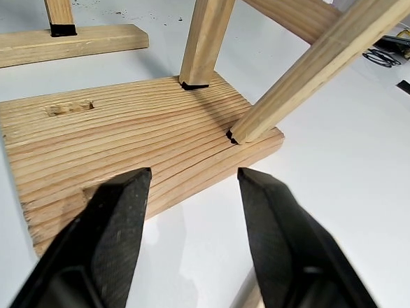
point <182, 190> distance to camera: 16.2 cm.
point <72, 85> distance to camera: 22.5 cm.
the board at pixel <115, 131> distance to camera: 17.2 cm.
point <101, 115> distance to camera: 18.0 cm.
